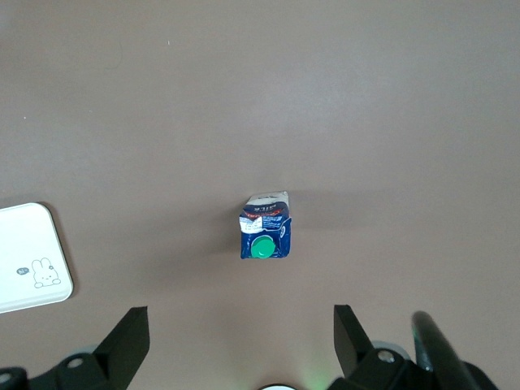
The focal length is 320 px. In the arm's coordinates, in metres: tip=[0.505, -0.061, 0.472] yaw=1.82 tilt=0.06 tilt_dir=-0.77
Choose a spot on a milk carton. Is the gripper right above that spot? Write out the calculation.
Milk carton: pixel (266, 226)
Spot straight below the gripper: (266, 190)
Offset right in the image ≈ 0.004 m
Offset up in the image ≈ -0.024 m
Image right, in the arm's axes = (cos(yaw), sin(yaw)) = (cos(1.82), sin(1.82)) = (-0.247, 0.969)
Image up, in the arm's axes = (-sin(yaw), cos(yaw)) = (-0.969, -0.247)
Move = offset right × image right + offset up × image up = 0.004 × (-0.247, 0.969) + (-0.024) × (-0.969, -0.247) = (0.022, 0.010) m
Target = tip + move = (0.505, -0.061) + (0.022, 0.010) = (0.527, -0.051) m
Distance to move = √(0.022² + 0.010²) = 0.024 m
Lined up (within 0.02 m)? 0.024 ≥ 0.02, so no
